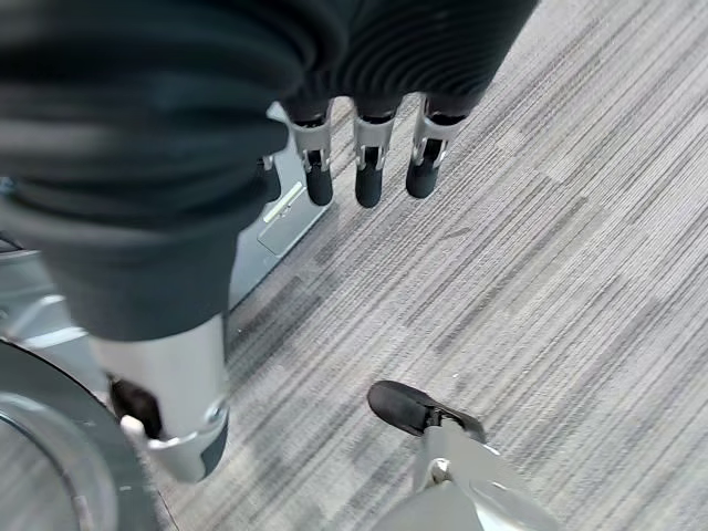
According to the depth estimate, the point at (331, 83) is 8.2 centimetres from the camera.
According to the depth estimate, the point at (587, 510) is 49.4 centimetres from the camera.
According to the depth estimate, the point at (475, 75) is 9.1 centimetres from the camera.
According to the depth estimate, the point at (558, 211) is 59.5 centimetres from the camera.
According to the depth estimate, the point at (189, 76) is 5.0 centimetres from the camera.
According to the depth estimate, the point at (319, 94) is 8.6 centimetres from the camera.
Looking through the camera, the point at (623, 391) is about 52.1 centimetres away.
